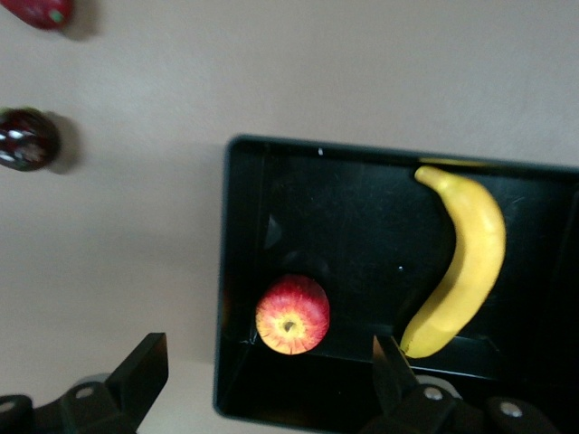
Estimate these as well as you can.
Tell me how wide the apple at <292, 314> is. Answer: About 6.7 centimetres across.
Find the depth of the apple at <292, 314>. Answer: It's roughly 31.3 centimetres from the lens.
